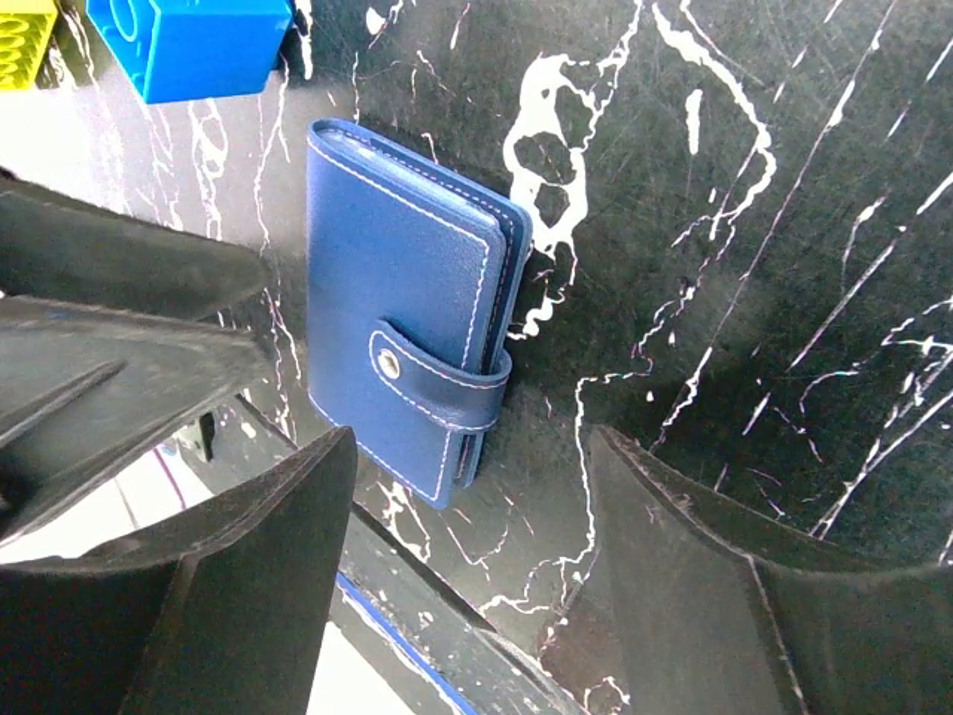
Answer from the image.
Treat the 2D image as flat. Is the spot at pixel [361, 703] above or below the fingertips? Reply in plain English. In the 2D image, the spot at pixel [361, 703] is below the fingertips.
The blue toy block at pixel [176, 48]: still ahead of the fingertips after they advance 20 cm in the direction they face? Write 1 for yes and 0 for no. 0
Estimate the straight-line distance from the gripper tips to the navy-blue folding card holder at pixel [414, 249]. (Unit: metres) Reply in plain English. Distance from the claw tips to the navy-blue folding card holder at pixel [414, 249] is estimated at 0.05 m.
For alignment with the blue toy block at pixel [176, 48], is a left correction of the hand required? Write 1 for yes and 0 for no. 1
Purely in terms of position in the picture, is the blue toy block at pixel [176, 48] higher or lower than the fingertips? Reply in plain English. The blue toy block at pixel [176, 48] is higher in the picture.
